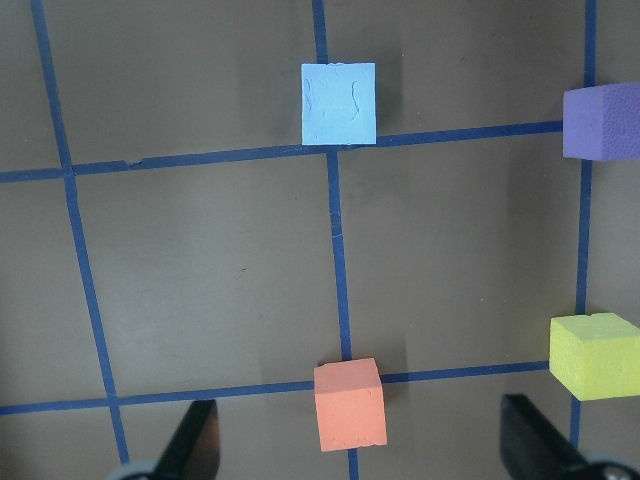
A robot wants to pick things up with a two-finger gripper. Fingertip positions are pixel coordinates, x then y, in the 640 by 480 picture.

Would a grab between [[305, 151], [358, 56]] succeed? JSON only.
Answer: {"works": true}

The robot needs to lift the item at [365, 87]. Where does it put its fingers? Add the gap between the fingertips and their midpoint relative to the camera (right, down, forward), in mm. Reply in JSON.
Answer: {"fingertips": [[290, 107], [384, 106]], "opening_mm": 79, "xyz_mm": [13, -112, 391]}

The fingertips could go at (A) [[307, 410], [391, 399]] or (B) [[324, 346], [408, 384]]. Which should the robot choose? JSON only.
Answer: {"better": "A", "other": "slips"}

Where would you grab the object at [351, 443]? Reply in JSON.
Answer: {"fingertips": [[306, 406], [391, 396]]}

